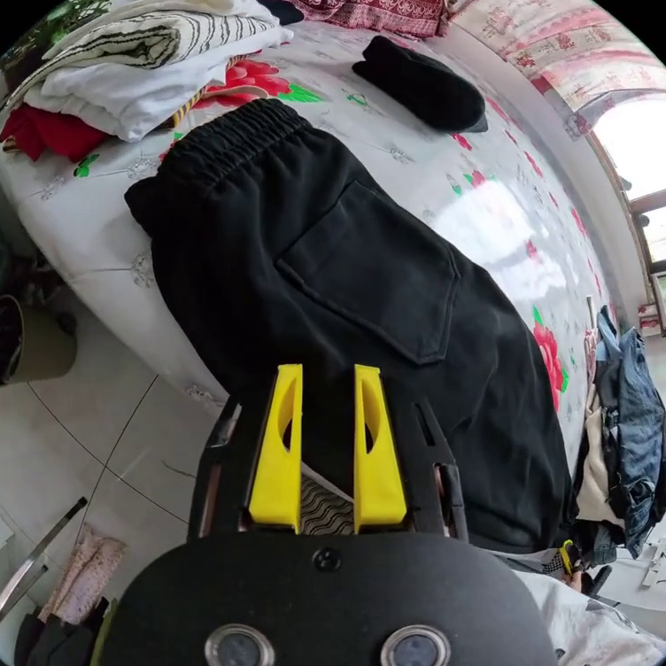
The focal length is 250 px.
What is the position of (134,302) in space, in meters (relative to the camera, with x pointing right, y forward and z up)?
(-0.155, 0.159, 0.029)

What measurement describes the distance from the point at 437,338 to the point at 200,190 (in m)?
0.214

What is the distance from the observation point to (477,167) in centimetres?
42.3

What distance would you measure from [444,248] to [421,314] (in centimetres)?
9.1

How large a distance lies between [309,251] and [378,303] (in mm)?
66

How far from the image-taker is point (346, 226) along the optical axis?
20.7 cm

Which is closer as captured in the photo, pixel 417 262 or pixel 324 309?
pixel 324 309

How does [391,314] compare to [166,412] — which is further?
[166,412]

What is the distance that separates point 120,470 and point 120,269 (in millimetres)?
979

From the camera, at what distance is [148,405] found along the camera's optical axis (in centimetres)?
74.0

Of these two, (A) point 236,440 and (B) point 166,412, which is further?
(B) point 166,412

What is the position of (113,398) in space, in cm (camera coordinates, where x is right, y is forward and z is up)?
(-82.0, 68.9, -21.1)

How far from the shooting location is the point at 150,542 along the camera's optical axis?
1.971ft

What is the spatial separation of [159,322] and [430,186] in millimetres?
384

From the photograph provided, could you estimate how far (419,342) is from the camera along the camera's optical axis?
0.197m

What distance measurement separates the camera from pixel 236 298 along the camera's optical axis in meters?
0.152

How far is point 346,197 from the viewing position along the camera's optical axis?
0.709 ft

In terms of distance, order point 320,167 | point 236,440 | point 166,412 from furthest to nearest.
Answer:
point 166,412, point 320,167, point 236,440

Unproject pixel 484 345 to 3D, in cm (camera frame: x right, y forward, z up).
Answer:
(15.9, 23.3, -0.9)

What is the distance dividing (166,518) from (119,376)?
586 mm

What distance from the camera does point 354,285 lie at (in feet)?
0.629

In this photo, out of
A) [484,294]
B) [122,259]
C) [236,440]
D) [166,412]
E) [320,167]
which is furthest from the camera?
[166,412]

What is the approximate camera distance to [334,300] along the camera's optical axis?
0.180 metres
